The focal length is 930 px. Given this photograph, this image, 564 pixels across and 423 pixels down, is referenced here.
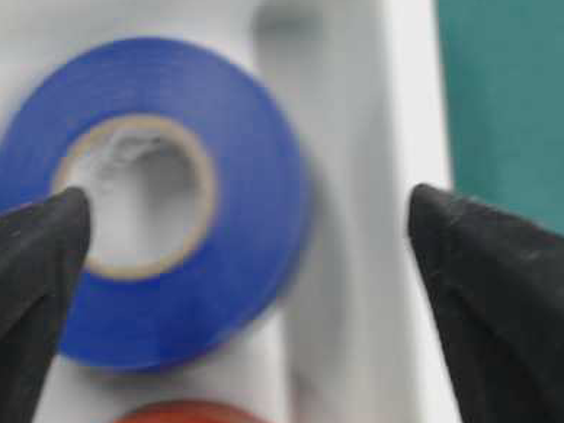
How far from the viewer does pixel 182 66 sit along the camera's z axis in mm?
201

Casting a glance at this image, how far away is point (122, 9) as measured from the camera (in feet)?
0.713

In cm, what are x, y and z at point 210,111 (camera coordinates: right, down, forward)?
(-1.6, -2.2, 20.1)

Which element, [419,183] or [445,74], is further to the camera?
[445,74]

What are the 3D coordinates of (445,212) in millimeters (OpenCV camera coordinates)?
(25, 0, 144)

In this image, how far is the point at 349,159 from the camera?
20.9cm

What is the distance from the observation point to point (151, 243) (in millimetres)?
215

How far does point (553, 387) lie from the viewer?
0.346 ft

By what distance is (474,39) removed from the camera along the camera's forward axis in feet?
0.712

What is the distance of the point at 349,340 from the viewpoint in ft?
0.704

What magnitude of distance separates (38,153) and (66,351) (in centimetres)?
4.5

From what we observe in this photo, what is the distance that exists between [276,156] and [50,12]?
0.067 metres

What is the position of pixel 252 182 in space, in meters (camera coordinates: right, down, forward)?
(-0.006, -0.006, 0.200)

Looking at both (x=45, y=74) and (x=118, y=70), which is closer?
(x=118, y=70)

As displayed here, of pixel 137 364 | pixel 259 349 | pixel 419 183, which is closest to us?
pixel 419 183

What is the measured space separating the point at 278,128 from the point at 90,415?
0.278ft

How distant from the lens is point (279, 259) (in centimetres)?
20.0

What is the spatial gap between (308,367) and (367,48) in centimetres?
7.6

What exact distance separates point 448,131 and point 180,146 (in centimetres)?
6.2

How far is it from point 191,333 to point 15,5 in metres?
0.087

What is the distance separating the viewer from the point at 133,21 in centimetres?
22.1

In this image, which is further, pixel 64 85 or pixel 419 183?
pixel 64 85

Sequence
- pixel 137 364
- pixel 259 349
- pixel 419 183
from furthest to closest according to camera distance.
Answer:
pixel 259 349, pixel 137 364, pixel 419 183
